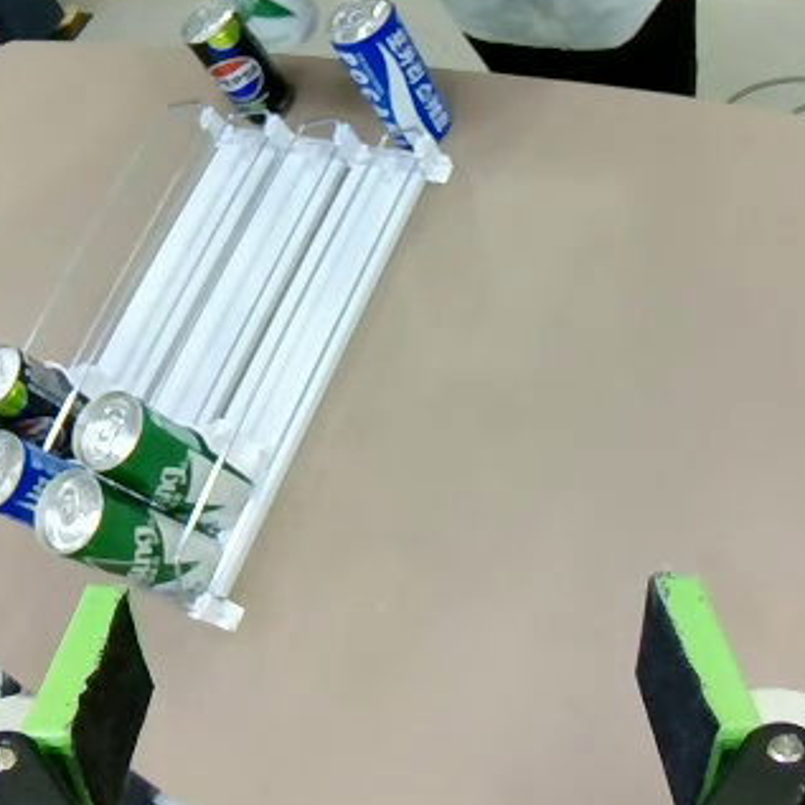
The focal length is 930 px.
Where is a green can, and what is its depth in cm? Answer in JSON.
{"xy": [92, 521], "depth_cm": 49.9}
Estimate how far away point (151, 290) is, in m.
0.755
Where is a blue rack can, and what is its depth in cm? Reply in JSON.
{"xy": [387, 64], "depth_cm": 64.5}
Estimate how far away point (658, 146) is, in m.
0.642
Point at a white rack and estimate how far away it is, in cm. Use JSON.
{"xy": [255, 229], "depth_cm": 74.0}
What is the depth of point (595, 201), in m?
0.641
